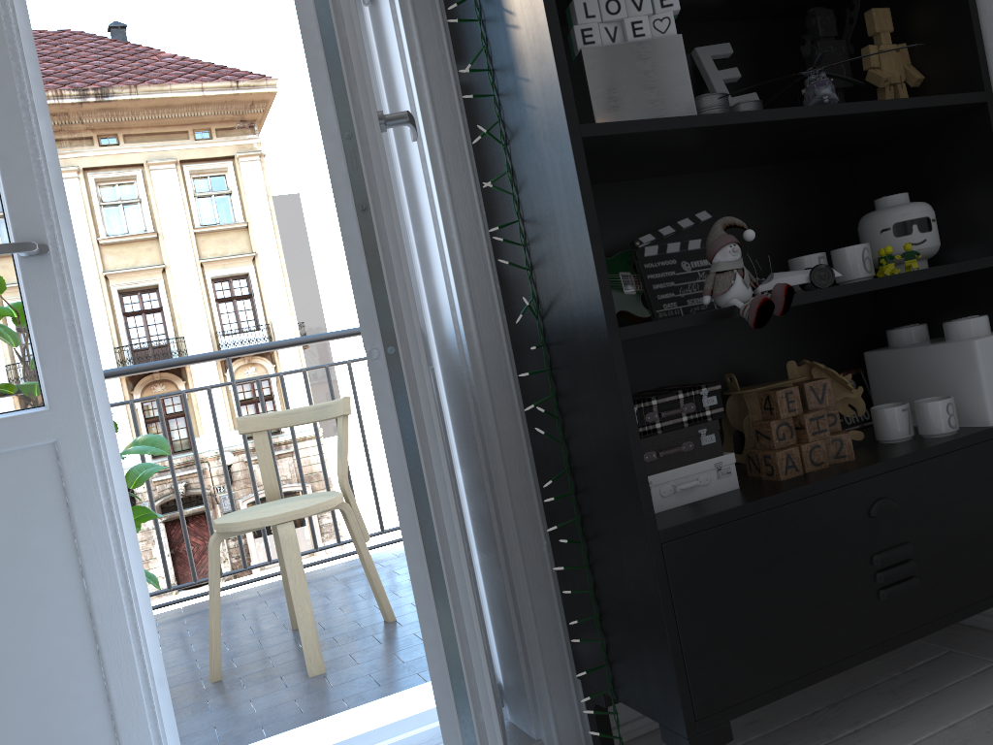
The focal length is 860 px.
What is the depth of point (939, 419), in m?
1.545
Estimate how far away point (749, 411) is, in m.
1.598
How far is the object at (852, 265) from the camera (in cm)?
157.9
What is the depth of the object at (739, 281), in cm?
134.5
